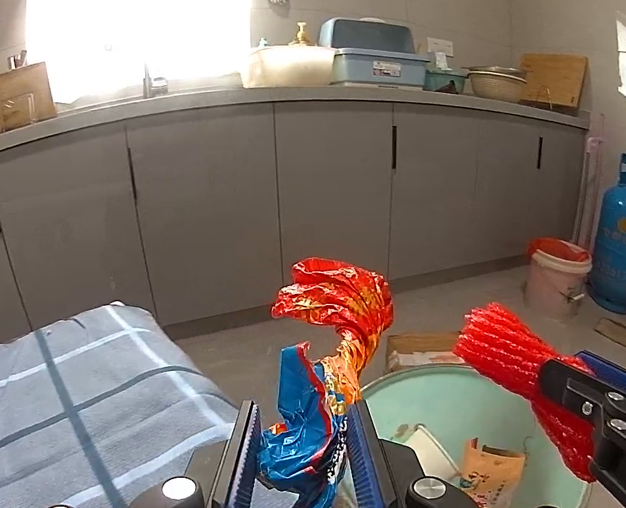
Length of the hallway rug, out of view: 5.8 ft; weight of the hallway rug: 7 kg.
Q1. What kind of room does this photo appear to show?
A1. A kitchen

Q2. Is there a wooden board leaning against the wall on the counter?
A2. Yes, a wooden board is leaning against the wall on the counter.

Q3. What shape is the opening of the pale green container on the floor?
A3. Round

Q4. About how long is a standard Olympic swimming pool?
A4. 50 metres

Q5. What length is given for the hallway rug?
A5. 5.8 ft

Q6. Is the gap between the camera and the grey checked cloth at (4,407) smaller than 600 millimetres? (Y/N)
A6. Y.

Q7. The spot at (516,365) — depth?
A7. 172 millimetres.

Q8. Is it the spot at pixel (625,415) or the bin at (437,407) that's farther from the camera?
A8. The bin at (437,407).

